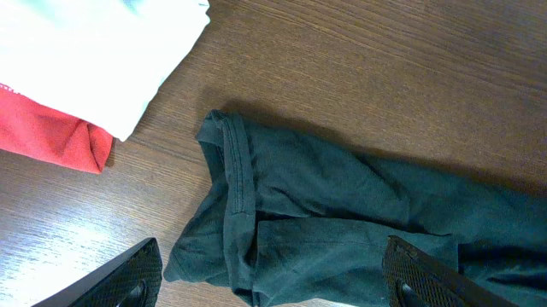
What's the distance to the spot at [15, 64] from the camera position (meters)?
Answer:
0.21 m.
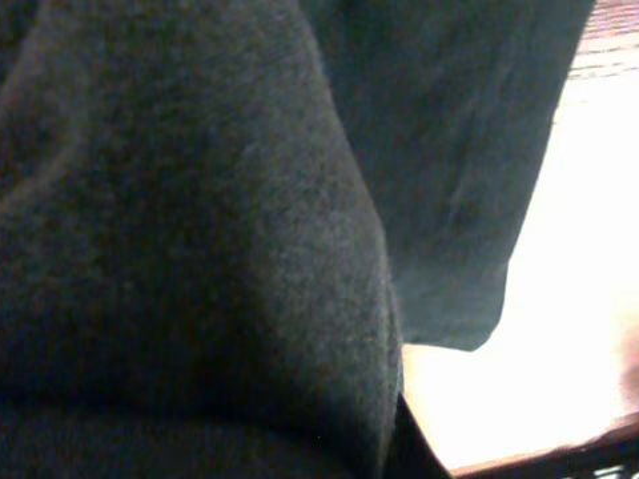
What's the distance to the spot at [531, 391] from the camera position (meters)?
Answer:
0.32 m.
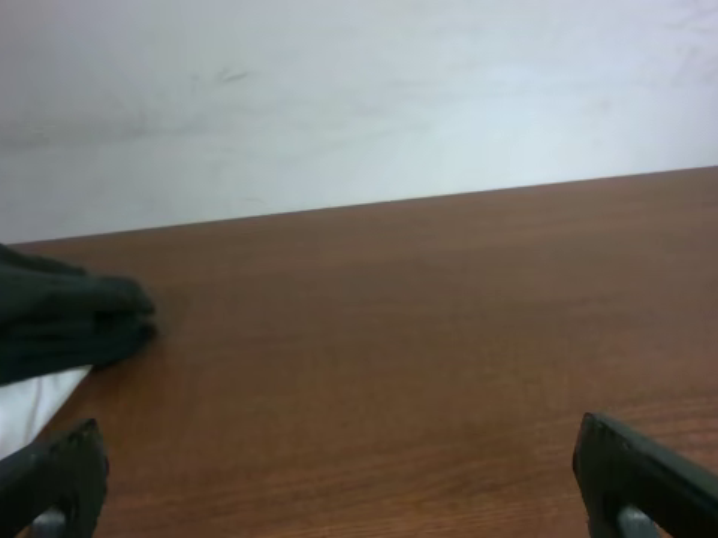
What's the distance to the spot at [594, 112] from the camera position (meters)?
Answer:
0.61 m.
